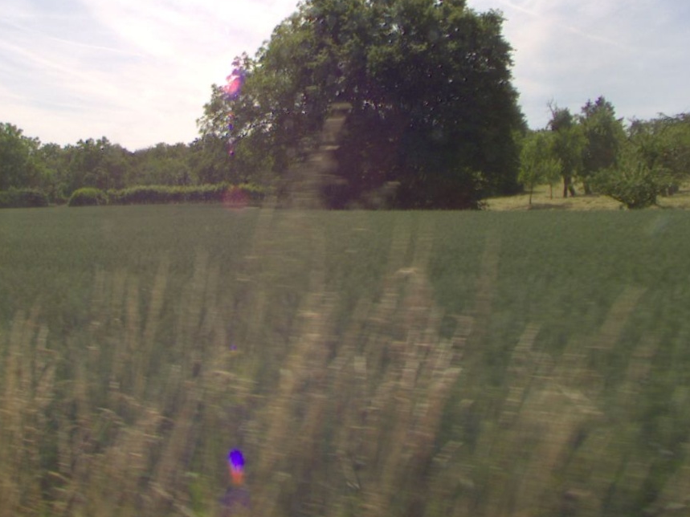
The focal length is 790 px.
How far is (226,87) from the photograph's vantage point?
5163 cm

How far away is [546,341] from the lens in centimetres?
413

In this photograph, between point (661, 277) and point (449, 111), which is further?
point (449, 111)

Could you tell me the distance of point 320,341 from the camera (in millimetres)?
4357

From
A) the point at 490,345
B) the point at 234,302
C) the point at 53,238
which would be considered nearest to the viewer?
the point at 490,345

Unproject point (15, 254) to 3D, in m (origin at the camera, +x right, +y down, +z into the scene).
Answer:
(-4.80, -0.05, 10.97)

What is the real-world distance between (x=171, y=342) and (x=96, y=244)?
7.99 metres

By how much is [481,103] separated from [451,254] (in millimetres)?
33068

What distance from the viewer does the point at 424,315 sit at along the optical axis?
15.8ft

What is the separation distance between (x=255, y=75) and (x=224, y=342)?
49051mm

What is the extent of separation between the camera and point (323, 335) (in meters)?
4.79

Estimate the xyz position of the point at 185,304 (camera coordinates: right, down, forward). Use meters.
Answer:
(-1.18, 0.33, 5.70)

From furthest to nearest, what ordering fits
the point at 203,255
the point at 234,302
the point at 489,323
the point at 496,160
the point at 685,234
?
the point at 496,160
the point at 685,234
the point at 203,255
the point at 234,302
the point at 489,323

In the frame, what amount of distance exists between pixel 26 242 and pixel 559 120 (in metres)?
72.4

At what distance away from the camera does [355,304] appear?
18.4 ft

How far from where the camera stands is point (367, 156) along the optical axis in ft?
140

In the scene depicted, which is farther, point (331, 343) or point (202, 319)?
point (202, 319)

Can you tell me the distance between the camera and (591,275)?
6.92 meters

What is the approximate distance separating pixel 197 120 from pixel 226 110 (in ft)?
9.62

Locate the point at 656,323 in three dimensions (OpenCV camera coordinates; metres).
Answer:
(1.58, 0.31, 4.37)

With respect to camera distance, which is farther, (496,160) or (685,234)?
(496,160)

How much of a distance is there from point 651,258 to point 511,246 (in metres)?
1.71

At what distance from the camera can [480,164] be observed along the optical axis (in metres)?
41.4
